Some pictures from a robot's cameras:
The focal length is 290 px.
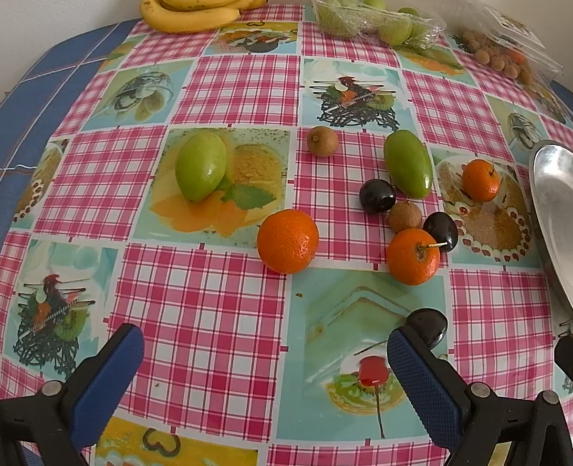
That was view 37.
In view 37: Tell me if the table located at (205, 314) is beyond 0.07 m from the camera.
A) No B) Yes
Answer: B
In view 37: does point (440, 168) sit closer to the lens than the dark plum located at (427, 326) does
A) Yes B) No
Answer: B
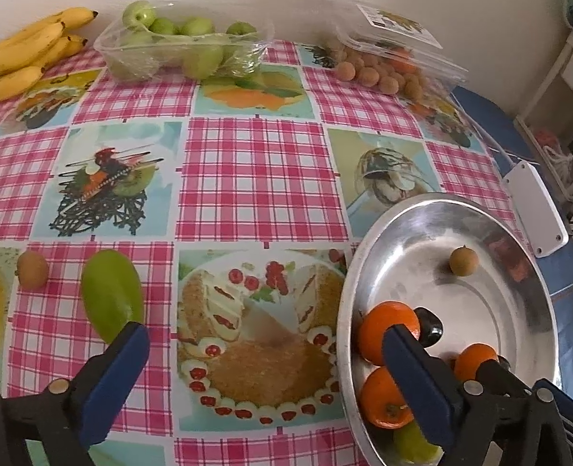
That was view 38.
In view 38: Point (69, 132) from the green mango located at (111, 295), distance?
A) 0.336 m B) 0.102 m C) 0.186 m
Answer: C
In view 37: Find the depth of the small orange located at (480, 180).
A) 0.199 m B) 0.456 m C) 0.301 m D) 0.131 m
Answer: A
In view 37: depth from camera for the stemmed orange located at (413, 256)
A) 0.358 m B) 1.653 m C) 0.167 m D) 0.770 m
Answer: C
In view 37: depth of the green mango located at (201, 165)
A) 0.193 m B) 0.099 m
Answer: A
